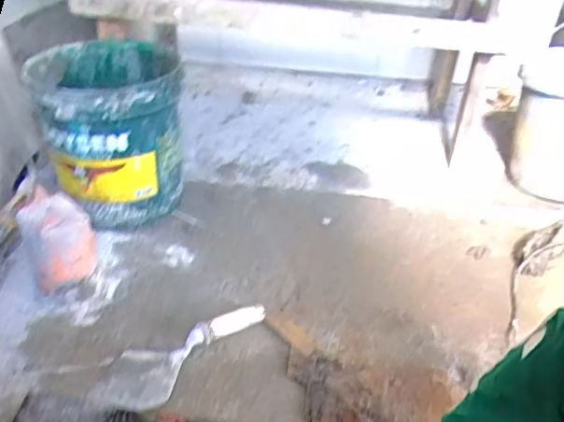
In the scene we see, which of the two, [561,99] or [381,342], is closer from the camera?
[381,342]

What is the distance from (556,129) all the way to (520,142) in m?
0.094

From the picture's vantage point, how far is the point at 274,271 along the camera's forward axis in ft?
3.488

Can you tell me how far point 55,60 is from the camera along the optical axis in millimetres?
1109

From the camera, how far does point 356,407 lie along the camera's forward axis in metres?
0.828

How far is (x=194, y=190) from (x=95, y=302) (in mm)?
407

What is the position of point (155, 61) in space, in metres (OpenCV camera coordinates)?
(-0.276, -0.327, 1.188)

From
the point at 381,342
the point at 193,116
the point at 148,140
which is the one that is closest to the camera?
the point at 381,342

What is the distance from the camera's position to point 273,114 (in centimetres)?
166.6

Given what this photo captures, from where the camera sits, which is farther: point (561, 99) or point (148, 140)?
point (561, 99)

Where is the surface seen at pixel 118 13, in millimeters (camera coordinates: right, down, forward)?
(-386, -465, 1281)

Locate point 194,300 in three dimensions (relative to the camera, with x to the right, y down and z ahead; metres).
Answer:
(-0.162, 0.166, 1.009)

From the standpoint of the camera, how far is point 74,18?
1.308 m

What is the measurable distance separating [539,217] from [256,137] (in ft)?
2.633

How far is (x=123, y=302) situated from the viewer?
0.975m

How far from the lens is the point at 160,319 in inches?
37.79

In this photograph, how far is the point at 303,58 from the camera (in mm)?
1542

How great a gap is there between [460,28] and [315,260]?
0.644m

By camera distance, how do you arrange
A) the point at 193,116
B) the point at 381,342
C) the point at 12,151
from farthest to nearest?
the point at 193,116 > the point at 12,151 > the point at 381,342

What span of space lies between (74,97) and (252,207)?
441mm

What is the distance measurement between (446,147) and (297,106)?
46.7cm

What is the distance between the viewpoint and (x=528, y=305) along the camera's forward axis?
3.802 ft
